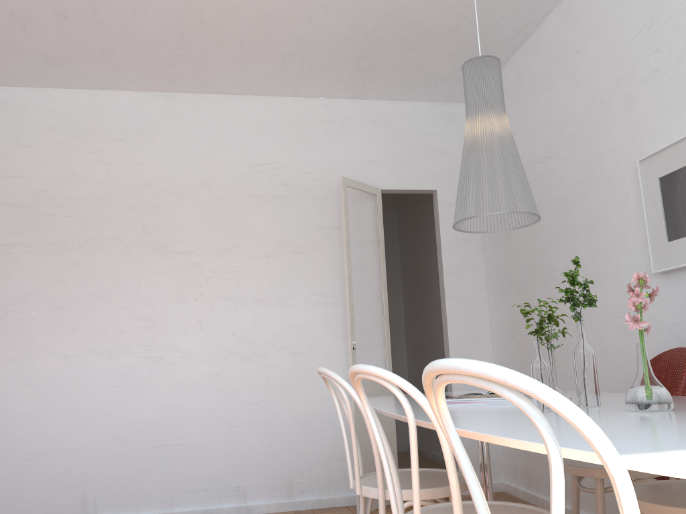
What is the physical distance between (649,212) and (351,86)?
2.35 metres

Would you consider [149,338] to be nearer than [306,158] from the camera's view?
Yes

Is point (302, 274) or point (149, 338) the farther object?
point (302, 274)

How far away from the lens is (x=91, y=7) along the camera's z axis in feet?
10.6

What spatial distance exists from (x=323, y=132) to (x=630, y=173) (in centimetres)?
225

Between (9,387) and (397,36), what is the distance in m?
3.26

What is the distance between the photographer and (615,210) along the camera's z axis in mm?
2933

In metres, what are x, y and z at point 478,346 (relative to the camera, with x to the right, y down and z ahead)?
(0.99, 0.58, 4.34)

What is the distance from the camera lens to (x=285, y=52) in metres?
3.78

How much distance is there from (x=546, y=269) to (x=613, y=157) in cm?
86

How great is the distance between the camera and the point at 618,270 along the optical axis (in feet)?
9.60

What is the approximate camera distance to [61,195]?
399 cm

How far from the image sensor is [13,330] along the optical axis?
379 centimetres

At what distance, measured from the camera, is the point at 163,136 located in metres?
4.18

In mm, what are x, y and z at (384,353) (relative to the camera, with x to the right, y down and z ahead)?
(292, 603, 4145)

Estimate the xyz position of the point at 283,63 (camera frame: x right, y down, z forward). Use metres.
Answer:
(-0.39, -1.35, 3.91)

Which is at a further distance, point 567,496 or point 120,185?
point 120,185

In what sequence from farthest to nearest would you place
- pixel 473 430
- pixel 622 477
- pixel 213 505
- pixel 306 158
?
1. pixel 306 158
2. pixel 213 505
3. pixel 473 430
4. pixel 622 477

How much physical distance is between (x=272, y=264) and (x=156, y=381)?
42.9 inches

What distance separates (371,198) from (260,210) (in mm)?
802

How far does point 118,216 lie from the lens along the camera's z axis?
4.03 metres

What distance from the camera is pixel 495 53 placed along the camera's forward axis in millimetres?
3927

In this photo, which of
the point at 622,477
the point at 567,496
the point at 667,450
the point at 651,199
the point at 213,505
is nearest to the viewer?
the point at 622,477
